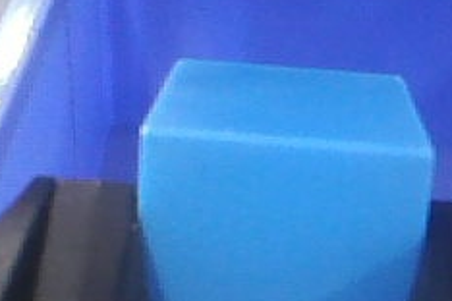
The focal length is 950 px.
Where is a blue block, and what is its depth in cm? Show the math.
Pixel: (286, 176)
Edge pixels: (142, 223), (419, 244)
Span in pixels = √((419 − 142)² + (244 − 223)²) = 278 px
Physical span ≈ 3.3 cm
Depth = focal length × physical span / span in pixels = 950 × 3.3 / 278 = 11.3 cm
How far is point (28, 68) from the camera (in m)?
0.40
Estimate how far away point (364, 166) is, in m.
0.11
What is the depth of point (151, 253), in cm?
11.4
